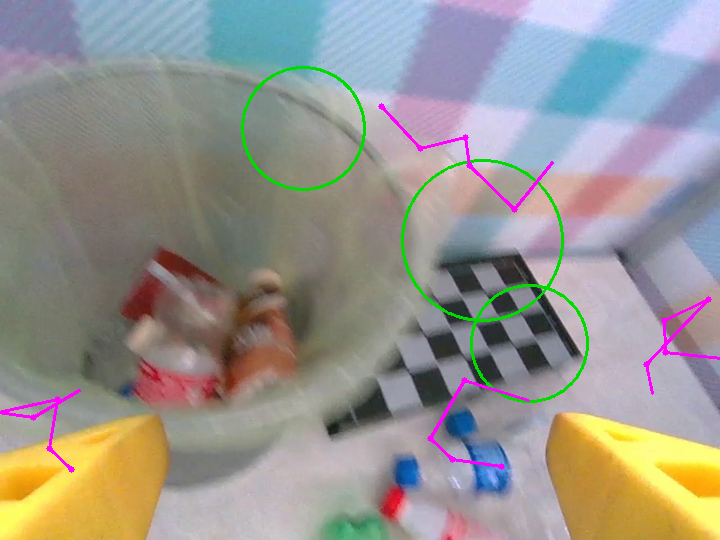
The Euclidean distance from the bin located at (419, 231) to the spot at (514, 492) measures 382 mm.
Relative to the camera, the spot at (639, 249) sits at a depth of 816 mm.
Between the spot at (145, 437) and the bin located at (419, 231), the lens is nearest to the spot at (145, 437).
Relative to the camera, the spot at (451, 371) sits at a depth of 518 mm.
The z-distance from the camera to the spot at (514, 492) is 499 mm.
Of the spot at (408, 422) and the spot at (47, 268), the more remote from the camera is the spot at (408, 422).
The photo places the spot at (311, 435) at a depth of 470 mm.
